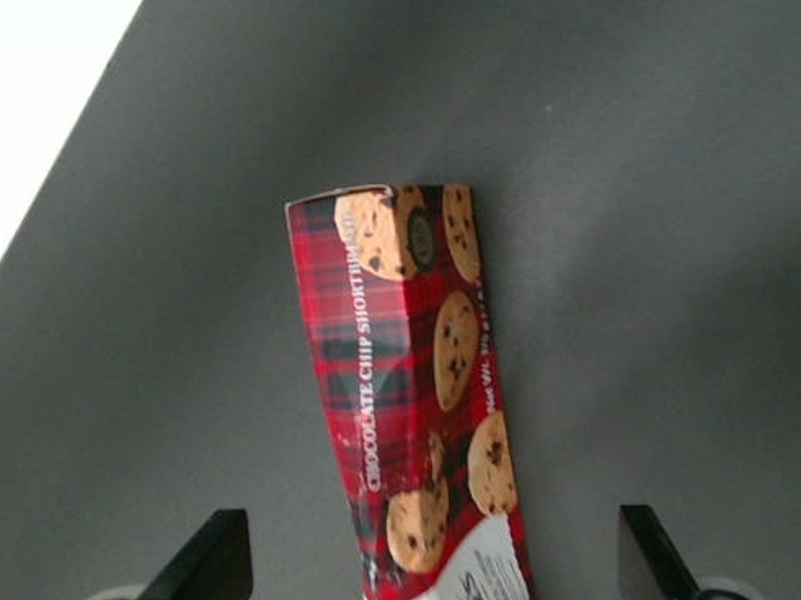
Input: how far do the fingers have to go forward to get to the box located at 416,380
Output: 0.064 meters
